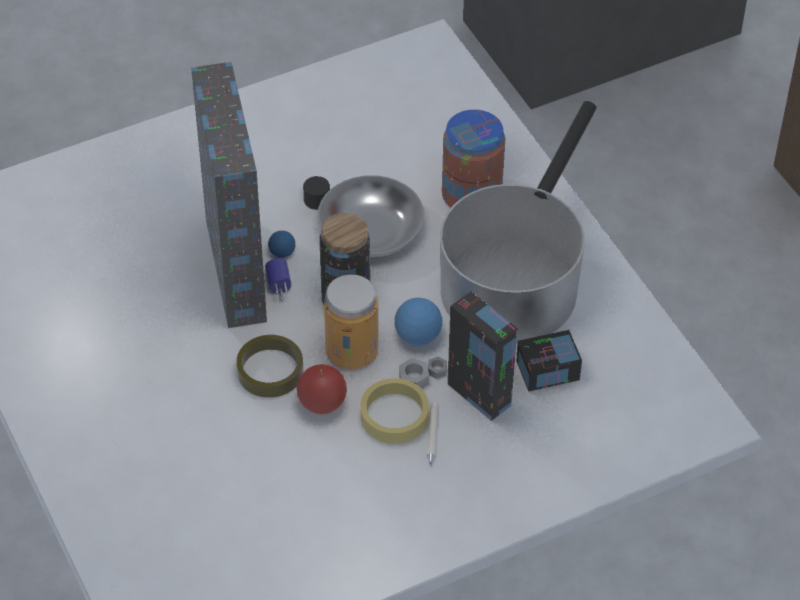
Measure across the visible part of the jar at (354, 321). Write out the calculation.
Physical size: about 7.1 cm
Edges: (324, 322), (377, 321)
Apparent size = sqrt((377 - 324)^2 + (322 - 321)^2) = 53 px
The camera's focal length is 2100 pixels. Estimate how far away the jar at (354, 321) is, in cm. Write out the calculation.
Distance from the camera = focal length * physical size / apparent size = 2100 * 7.1 / 53 = 281.3 cm
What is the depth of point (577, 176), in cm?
433.0
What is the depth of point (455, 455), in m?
2.799
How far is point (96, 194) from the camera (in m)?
3.099
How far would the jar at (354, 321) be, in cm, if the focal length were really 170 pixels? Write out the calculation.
Distance from the camera = focal length * physical size / apparent size = 170 * 7.1 / 53 = 22.8 cm
